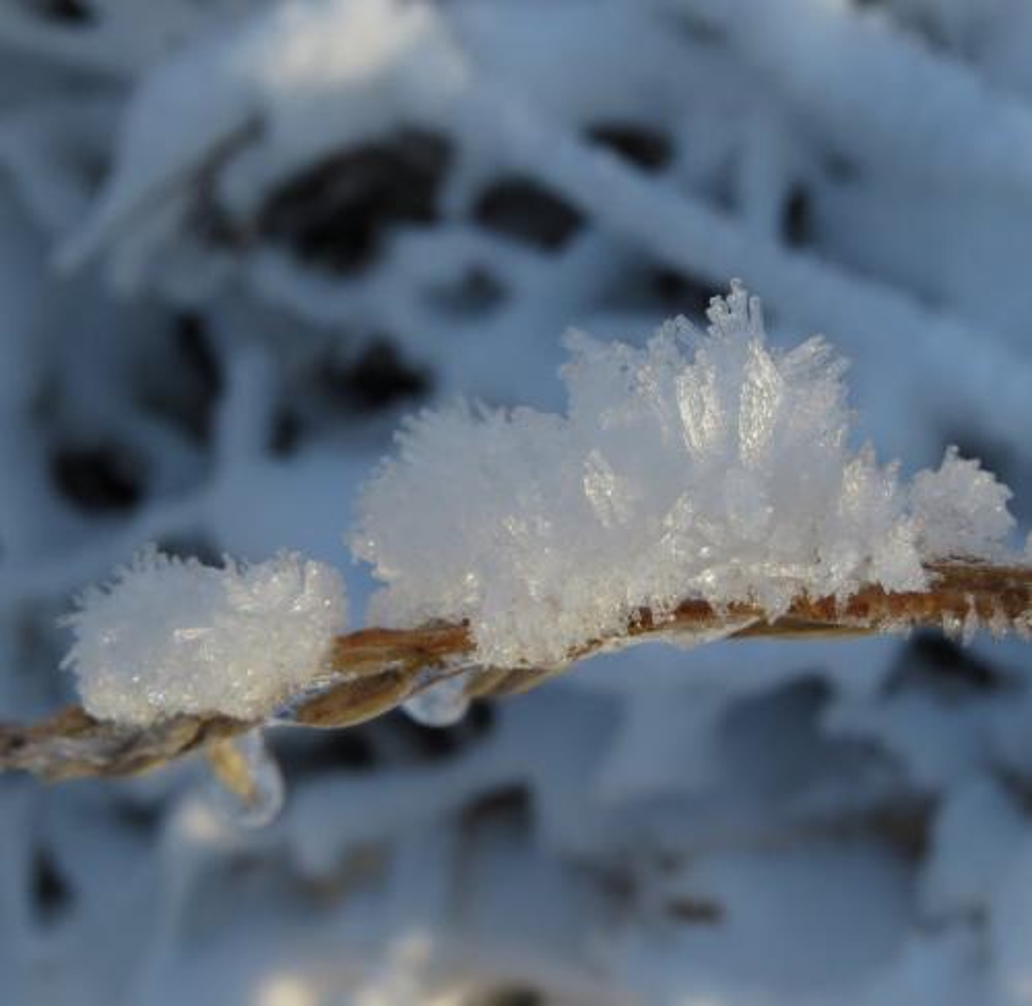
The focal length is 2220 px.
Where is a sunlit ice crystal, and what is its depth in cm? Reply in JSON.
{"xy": [655, 494], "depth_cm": 10.6}
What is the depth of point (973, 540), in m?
0.111
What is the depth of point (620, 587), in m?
0.107
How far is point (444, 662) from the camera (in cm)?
11.3
